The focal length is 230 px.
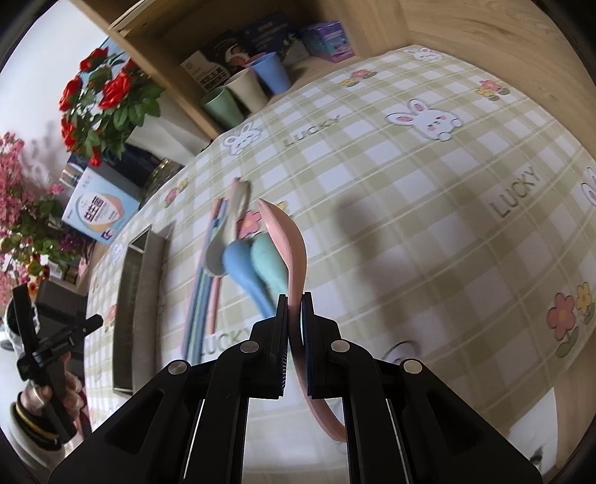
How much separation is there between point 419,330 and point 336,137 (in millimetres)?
250

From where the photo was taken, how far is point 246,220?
0.285 meters

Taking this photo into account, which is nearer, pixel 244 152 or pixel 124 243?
pixel 244 152

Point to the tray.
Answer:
[137, 290]

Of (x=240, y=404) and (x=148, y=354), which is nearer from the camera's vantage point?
(x=240, y=404)

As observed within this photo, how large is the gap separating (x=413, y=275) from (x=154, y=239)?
0.379 metres

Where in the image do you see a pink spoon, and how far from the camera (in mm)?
[287,238], 123 mm

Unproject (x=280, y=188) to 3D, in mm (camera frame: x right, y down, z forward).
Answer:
(-17, -74, 281)

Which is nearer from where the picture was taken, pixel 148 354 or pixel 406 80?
pixel 148 354

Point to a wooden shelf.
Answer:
(465,22)

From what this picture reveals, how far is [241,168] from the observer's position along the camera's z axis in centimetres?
34.7

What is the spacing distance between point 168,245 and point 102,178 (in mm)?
425

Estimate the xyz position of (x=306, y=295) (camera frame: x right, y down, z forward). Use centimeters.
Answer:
(0.6, 2.4, 11.5)

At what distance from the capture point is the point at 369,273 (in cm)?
18.6

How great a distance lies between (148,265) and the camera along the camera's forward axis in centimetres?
31.5

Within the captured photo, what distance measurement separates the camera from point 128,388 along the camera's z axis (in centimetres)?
25.0

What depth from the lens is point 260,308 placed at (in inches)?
8.46

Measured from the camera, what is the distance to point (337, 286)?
195 millimetres

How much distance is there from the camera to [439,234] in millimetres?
169

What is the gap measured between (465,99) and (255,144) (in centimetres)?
35.0
